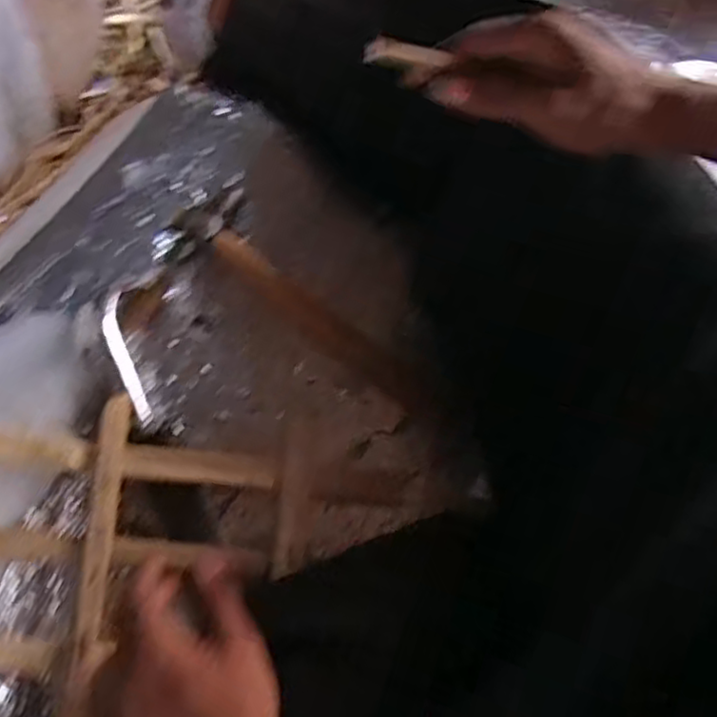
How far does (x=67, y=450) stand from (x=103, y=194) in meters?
0.234

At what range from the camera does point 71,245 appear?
56.6 cm

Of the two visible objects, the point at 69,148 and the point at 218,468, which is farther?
the point at 69,148

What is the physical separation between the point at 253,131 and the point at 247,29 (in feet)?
0.380

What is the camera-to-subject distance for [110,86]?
3.957 ft

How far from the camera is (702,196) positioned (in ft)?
1.608

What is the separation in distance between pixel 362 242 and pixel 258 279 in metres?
0.101

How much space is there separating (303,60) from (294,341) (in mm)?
271

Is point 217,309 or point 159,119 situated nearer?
point 217,309

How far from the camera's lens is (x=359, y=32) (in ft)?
1.976

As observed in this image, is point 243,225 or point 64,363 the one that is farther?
point 243,225

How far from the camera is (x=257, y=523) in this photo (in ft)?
1.688

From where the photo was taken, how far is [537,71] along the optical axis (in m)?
0.392

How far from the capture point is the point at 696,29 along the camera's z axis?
0.703 metres

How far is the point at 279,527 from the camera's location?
51.5cm

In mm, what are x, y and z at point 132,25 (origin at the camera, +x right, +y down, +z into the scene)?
(-401, -587, 1196)

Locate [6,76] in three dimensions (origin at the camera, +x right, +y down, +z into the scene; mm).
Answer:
(-520, -415, 975)

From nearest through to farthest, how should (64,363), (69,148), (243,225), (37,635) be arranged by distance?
(37,635) → (64,363) → (243,225) → (69,148)

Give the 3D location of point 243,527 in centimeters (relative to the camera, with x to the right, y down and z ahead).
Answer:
(-8.7, 12.4, 51.2)

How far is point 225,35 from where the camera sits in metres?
0.690

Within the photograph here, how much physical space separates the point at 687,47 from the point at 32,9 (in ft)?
2.906

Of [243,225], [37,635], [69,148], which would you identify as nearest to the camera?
[37,635]

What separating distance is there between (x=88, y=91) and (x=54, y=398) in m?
0.907
